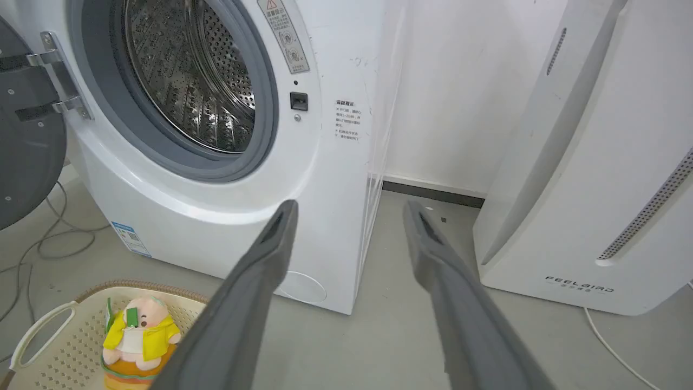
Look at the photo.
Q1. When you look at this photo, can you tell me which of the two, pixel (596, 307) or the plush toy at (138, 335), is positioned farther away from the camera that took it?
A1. Pixel (596, 307), by depth.

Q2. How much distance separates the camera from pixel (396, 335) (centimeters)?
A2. Around 58.1 centimeters.

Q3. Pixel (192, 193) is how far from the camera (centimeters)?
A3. About 50.1 centimeters from the camera.

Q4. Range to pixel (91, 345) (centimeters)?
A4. It's about 47.3 centimeters away.

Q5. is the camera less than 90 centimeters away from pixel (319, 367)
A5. yes

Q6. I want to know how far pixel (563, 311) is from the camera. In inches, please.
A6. 24.8 inches, roughly.

